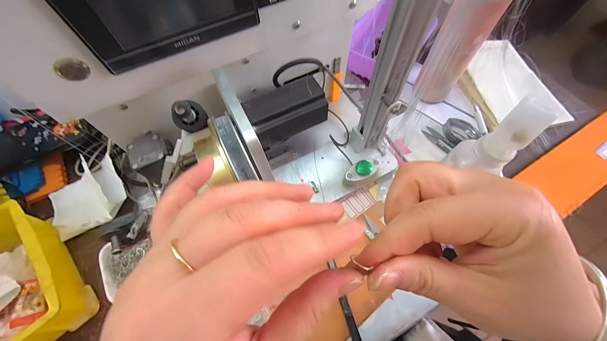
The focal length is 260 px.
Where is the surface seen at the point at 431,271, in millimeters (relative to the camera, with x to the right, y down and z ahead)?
(59, 47, 119)

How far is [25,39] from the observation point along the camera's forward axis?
0.593 feet

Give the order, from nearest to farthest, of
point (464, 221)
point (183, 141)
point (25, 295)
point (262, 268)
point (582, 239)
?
point (262, 268) < point (464, 221) < point (183, 141) < point (25, 295) < point (582, 239)

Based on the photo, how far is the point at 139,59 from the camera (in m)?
0.219

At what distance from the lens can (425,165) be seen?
136mm

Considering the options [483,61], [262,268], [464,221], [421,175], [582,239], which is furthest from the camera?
[582,239]

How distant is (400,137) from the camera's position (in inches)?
17.70

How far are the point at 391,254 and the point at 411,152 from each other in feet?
1.161

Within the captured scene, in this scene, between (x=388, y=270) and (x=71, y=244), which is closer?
(x=388, y=270)

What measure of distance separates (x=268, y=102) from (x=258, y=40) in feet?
0.261

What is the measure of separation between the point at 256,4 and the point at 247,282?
0.771 feet

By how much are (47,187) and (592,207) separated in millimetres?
1656

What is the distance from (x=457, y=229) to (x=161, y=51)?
0.254 meters

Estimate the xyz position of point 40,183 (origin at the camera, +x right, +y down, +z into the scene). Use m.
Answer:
(-0.421, 0.021, 0.413)

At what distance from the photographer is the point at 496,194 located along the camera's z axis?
112 mm

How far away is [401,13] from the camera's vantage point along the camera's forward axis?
0.226 m

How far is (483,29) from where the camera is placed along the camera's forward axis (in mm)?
342

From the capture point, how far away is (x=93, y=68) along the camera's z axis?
0.212 meters

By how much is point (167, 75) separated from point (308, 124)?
184 mm

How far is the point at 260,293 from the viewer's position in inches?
3.30

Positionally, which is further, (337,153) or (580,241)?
(580,241)

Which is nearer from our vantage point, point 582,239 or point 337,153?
point 337,153

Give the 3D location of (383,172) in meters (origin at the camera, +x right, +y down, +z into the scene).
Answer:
(0.125, 0.002, 0.402)
